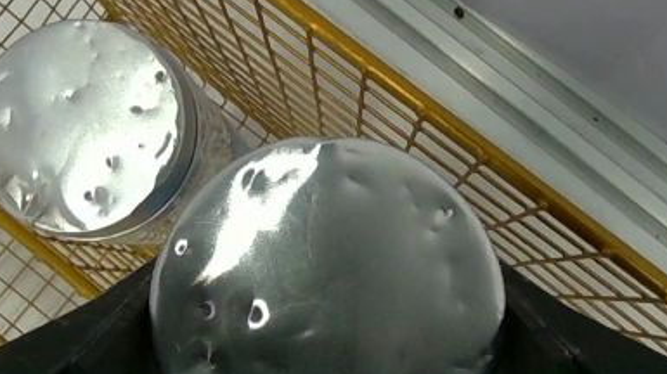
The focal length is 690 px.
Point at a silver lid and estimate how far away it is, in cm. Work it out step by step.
Position in the image: (326, 283)
Opposite edges: (153, 316), (501, 316)
Span in pixels = 501 − 153 = 348 px
Actual span ≈ 5.4 cm
Distance from the camera = focal length × actual span ÷ span in pixels = 690 × 5.4 ÷ 348 = 10.7 cm
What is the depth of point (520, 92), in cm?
39.1
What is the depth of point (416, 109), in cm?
12.3
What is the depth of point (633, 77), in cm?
35.8
